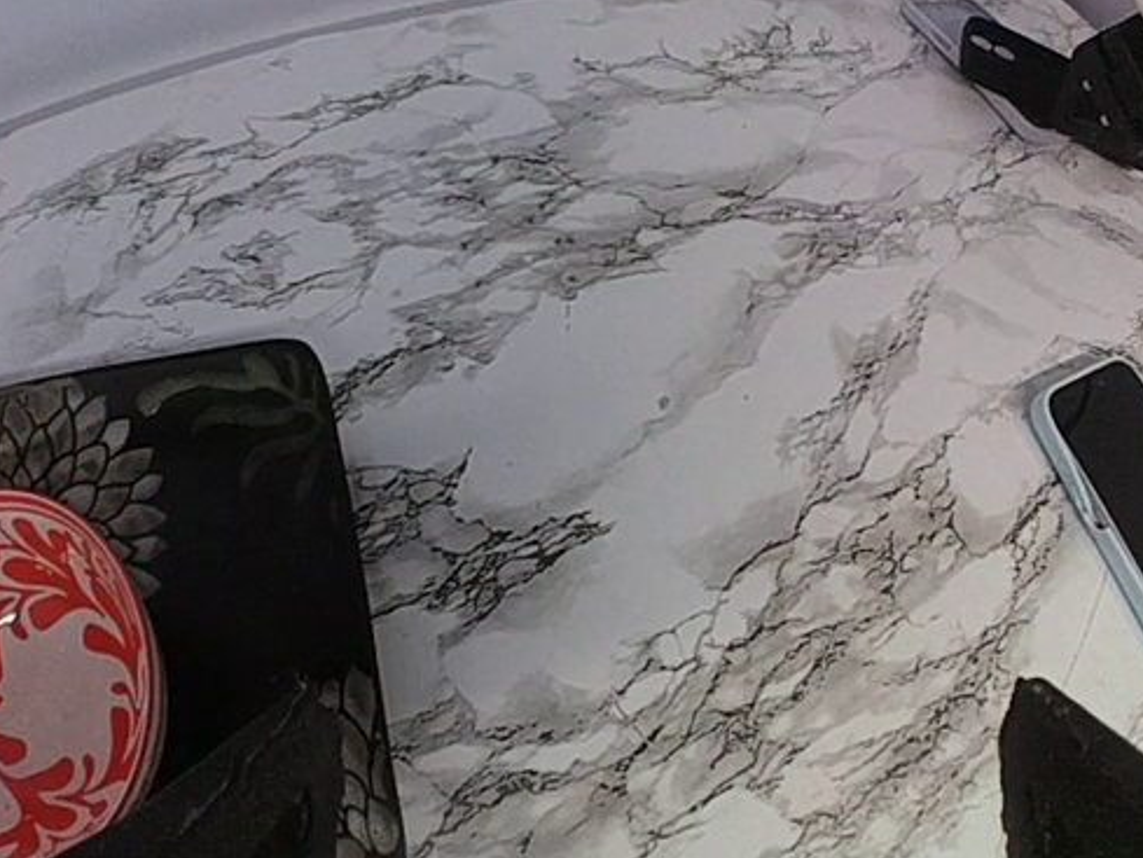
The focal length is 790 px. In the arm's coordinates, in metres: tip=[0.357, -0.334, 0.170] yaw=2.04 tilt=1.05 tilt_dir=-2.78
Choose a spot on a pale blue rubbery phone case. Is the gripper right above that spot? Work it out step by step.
Pale blue rubbery phone case: at (1123, 566)
Spot straight below the gripper: (580, 784)
Gap right in the image ~ 0.223 m
Gap up in the image ~ 0.071 m
Image right, in the arm's axes = (cos(yaw), sin(yaw)) = (cos(2.04), sin(2.04)) = (-0.452, 0.892)
Image up, in the arm's axes = (-sin(yaw), cos(yaw)) = (-0.892, -0.452)
Move = gap right * image right + gap up * image up = 0.223 * (-0.452, 0.892) + 0.071 * (-0.892, -0.452) = (-0.164, 0.167) m
Target = tip + move = (0.357, -0.334) + (-0.164, 0.167) = (0.193, -0.167) m
Length of the move = sqrt((-0.164)**2 + 0.167**2) = 0.234 m
Lined up (within 0.02 m)? 0.234 >= 0.02, so no
